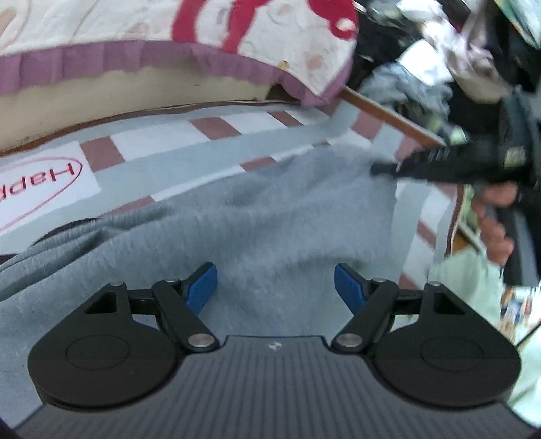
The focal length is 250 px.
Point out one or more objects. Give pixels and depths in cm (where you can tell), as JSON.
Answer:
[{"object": "checked bed sheet", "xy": [162, 138], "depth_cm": 32.6}, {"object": "grey knit garment", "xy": [257, 220]}]

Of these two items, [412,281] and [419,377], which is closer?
[419,377]

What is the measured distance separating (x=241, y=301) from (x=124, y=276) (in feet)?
0.24

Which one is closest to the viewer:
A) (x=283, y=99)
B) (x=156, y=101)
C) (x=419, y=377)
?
(x=419, y=377)

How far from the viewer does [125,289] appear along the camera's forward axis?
3.27 inches

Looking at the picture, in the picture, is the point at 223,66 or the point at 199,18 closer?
the point at 199,18

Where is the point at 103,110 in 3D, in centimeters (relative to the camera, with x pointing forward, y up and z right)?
(29.6, 15.8, -26.0)

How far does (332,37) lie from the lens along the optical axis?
45.3cm

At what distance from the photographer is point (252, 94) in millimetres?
534

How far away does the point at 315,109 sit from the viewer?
643 millimetres

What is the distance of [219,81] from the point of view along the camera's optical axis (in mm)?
434

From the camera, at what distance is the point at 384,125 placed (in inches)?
22.05

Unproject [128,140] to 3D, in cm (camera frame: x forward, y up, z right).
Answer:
(29.5, 10.0, -20.0)

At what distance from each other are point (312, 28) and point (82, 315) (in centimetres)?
60.9

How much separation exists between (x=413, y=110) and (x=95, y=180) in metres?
0.70

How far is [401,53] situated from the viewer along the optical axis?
0.49 m

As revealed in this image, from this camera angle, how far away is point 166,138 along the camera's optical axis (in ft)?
1.08

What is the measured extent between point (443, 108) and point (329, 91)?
1.012 feet
